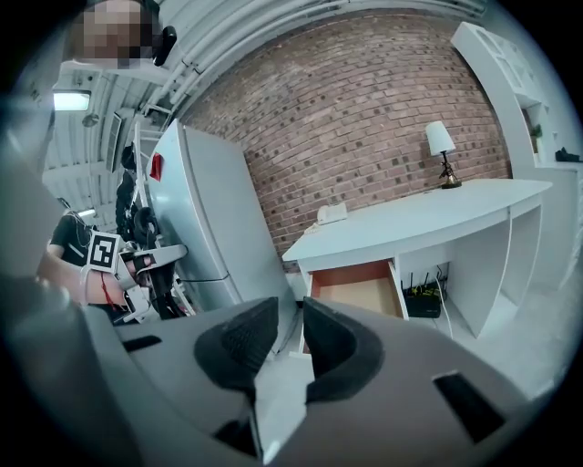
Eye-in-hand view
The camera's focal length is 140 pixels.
depth of the surface at column 334, row 129
[inches]
Answer: 29.5in.
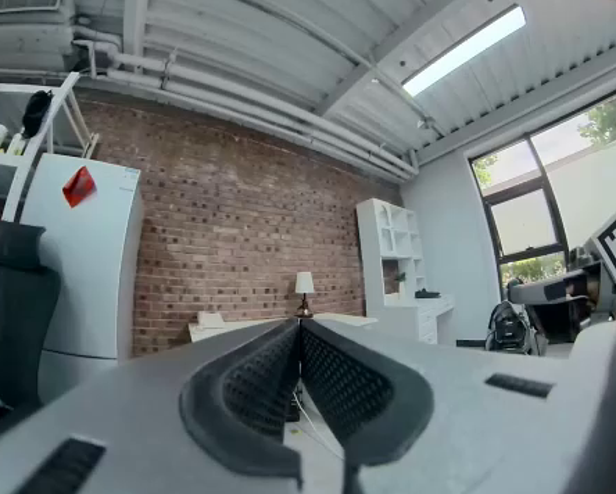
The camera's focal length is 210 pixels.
depth of the surface at column 242, row 353
[inches]
Answer: 2.8in.
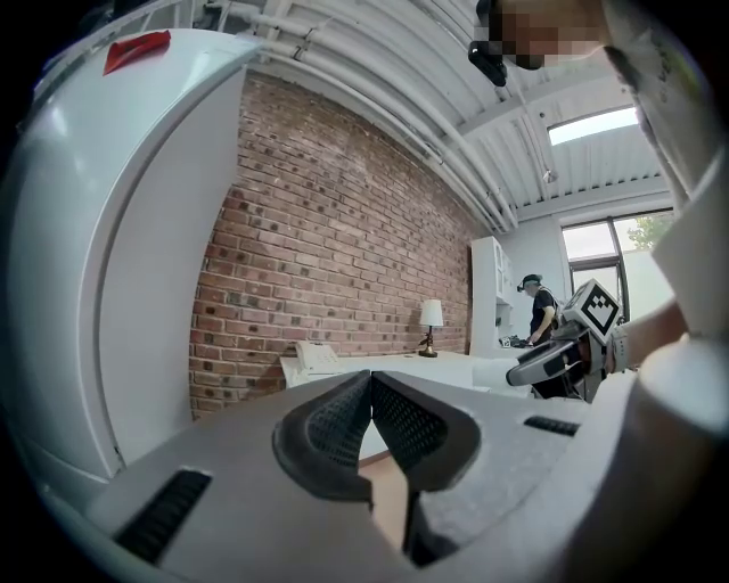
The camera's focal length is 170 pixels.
depth of the surface at column 353, row 152
[inches]
Answer: 38.6in.
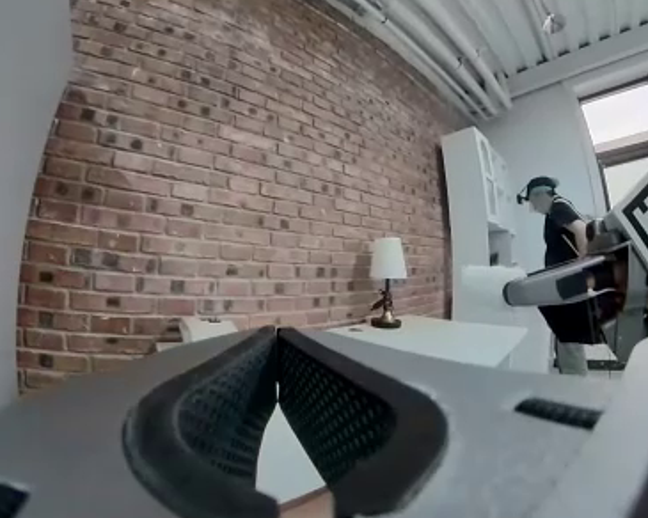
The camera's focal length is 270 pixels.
depth of the surface at column 316, row 59
[inches]
Answer: 42.3in.
